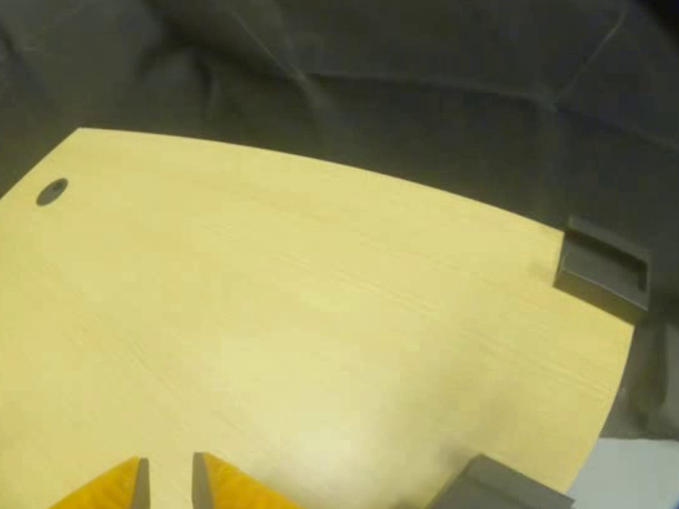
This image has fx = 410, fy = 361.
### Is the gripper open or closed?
Open, with a gap between the fingers.

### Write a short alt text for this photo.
A robot gripper's view of an empty, light wood-look table with dark fabric behind it.

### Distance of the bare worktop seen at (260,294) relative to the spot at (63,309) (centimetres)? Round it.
19 centimeters

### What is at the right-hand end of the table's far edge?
It is a dark grey, box-like piece with a recess in it.

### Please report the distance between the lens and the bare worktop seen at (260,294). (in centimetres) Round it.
28 centimeters

